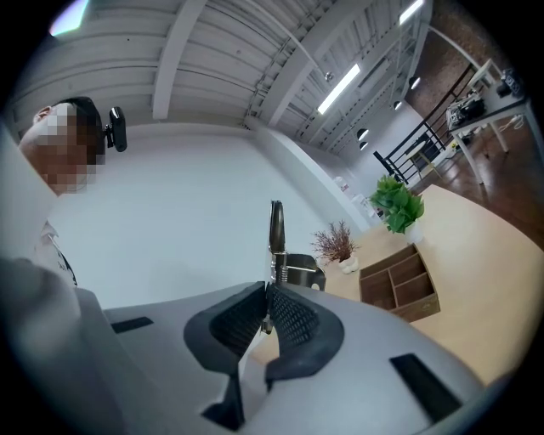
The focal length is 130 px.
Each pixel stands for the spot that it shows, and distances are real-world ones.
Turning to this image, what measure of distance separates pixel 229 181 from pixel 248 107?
1.537m

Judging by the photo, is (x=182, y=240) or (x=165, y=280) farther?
(x=182, y=240)

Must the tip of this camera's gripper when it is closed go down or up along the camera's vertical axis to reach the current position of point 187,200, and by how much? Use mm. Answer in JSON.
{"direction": "up", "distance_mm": 172}

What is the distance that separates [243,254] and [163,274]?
1.467ft

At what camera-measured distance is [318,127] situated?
287.8 cm

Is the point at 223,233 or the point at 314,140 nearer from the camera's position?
the point at 223,233

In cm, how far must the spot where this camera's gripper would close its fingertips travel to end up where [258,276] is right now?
69.5

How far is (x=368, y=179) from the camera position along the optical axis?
13.738 feet

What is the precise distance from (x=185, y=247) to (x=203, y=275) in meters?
0.176

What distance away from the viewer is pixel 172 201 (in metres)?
0.687

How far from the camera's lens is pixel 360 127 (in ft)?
12.065

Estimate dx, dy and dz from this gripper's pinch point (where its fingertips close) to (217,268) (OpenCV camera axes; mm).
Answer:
(-277, 218, 526)

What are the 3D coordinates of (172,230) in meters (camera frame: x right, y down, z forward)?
(-0.538, 0.069, 0.604)

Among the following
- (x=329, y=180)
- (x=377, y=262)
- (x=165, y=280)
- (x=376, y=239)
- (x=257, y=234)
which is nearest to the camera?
(x=377, y=262)

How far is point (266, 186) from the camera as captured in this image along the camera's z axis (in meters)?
1.280

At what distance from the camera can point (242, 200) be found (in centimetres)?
101.0

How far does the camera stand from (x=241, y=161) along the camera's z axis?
1.319 meters

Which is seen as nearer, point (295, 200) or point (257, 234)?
point (257, 234)

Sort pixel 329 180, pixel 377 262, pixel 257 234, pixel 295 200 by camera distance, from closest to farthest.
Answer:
pixel 377 262 < pixel 257 234 < pixel 295 200 < pixel 329 180

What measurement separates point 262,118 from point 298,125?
1403 mm

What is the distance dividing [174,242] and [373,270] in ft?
2.869

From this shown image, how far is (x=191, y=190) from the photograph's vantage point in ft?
2.643

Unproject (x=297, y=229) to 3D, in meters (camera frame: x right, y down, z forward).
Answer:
(0.252, 0.107, 1.154)

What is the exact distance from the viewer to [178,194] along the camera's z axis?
73.9 centimetres

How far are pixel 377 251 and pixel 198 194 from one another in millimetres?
1122

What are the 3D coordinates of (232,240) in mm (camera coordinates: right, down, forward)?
(-235, 136, 777)

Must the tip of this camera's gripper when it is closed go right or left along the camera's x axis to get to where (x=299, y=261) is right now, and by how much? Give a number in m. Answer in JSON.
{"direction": "right", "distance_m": 0.034}
